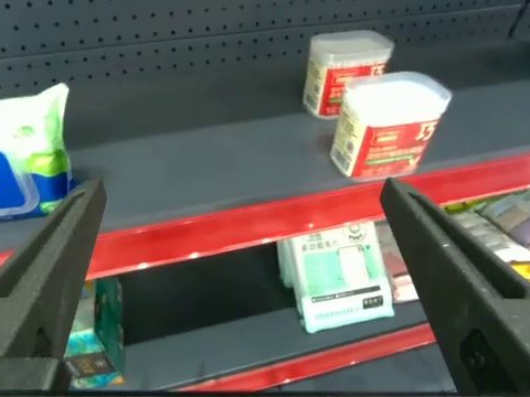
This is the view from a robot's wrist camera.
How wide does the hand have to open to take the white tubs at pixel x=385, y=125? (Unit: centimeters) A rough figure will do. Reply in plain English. In reality, the white tubs at pixel x=385, y=125 is 8 centimeters wide.
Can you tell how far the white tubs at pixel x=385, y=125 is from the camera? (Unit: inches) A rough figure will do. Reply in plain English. The white tubs at pixel x=385, y=125 sits 12 inches from the camera.
